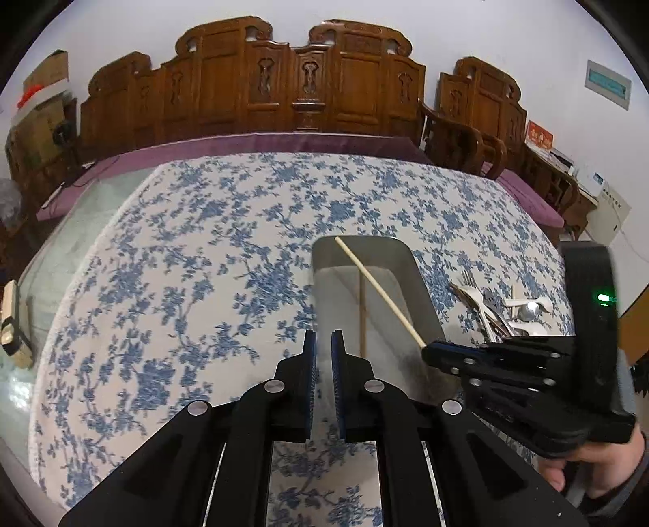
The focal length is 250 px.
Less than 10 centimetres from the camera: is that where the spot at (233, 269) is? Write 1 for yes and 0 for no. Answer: 0
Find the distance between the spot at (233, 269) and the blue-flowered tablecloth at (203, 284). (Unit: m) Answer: 0.05 metres
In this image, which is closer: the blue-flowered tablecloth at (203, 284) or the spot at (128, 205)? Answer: The blue-flowered tablecloth at (203, 284)
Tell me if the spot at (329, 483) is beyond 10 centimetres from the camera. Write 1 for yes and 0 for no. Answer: 1
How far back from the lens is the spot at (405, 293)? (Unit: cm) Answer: 31 centimetres
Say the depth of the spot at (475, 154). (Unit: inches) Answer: 26 inches
